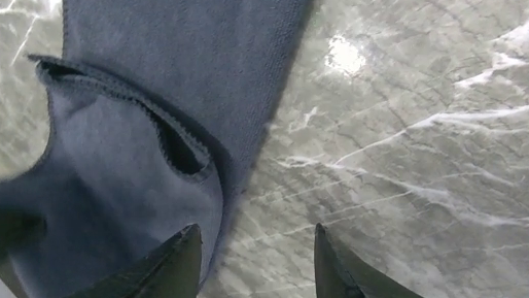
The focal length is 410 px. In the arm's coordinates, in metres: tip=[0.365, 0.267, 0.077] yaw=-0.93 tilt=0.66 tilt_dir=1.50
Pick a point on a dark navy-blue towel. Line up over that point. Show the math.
Dark navy-blue towel: pixel (181, 27)
Where the gripper would land: (324, 174)
Gap right in the image ≈ -0.078 m
Gap up in the image ≈ 0.064 m
Image right, in the arm's axes = (cos(yaw), sin(yaw)) = (cos(-0.93), sin(-0.93)) = (0.598, -0.802)
Image up, in the arm's axes = (-sin(yaw), cos(yaw)) = (0.802, 0.598)
Move = gap right * image right + gap up * image up = -0.078 * (0.598, -0.802) + 0.064 * (0.802, 0.598) = (0.005, 0.101) m
Target = tip + move = (0.365, 0.267) + (0.005, 0.101) = (0.370, 0.368) m
Length of the move = sqrt(0.005^2 + 0.101^2) = 0.101 m
Lined up to begin with (within 0.02 m)? 0.101 >= 0.02, so no
